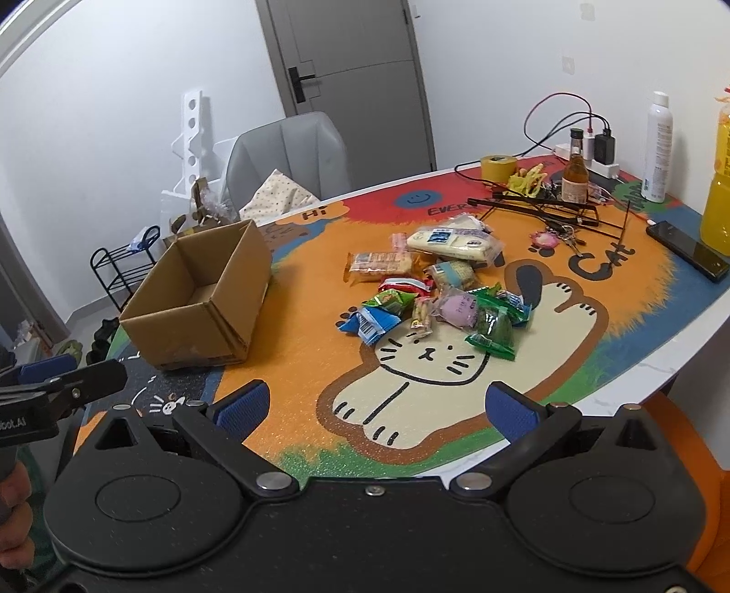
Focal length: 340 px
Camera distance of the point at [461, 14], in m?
1.078 metres.
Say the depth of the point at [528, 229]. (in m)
0.509 metres.
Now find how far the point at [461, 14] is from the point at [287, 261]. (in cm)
140.8 centimetres.
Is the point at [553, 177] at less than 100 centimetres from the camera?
Yes.
